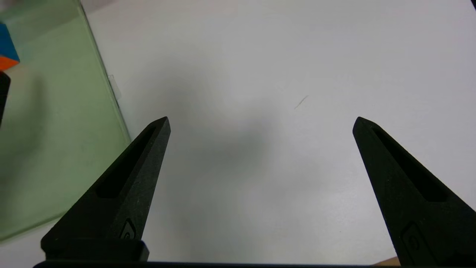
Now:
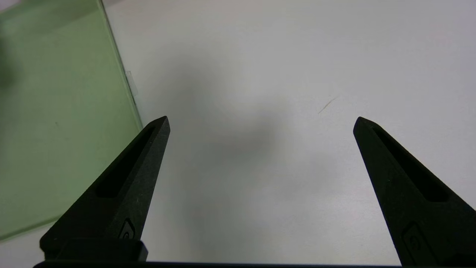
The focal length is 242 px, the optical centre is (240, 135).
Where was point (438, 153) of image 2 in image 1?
[409, 142]
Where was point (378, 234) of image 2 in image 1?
[358, 222]
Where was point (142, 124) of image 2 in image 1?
[129, 126]
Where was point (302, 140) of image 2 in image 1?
[283, 135]
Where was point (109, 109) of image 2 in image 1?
[93, 113]
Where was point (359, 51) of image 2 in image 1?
[332, 49]
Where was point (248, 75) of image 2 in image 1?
[229, 75]
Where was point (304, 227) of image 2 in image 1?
[288, 219]
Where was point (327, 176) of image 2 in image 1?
[308, 168]
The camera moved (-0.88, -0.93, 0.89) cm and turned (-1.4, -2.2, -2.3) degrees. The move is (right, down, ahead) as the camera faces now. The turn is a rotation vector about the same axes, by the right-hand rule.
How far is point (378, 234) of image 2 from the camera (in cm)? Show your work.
Same point in image 1: (358, 222)
Lens distortion: small
With the camera's turn undone = (358, 222) rotated by (1.4, 2.2, 2.3) degrees = (365, 222)
Shift in x = 365 − 378 = -13 px
Pixels from centre = 365 − 240 = 125 px
Depth = (focal length × move right − pixels from centre × move ahead) / shift = (242 × (-0.88) − 125 × 0.89) / (-13) = (-212.96 − 111.25) / (-13) = -324.21 / (-13) = 24.9 cm
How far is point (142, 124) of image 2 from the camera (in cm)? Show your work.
Same point in image 1: (129, 126)
Lens distortion: small
With the camera's turn undone = (129, 126) rotated by (1.4, 2.2, 2.3) degrees = (140, 116)
Shift in y = 116 − 124 = -8 px, too small to triangulate
Estimated depth ≈ 28.4 cm
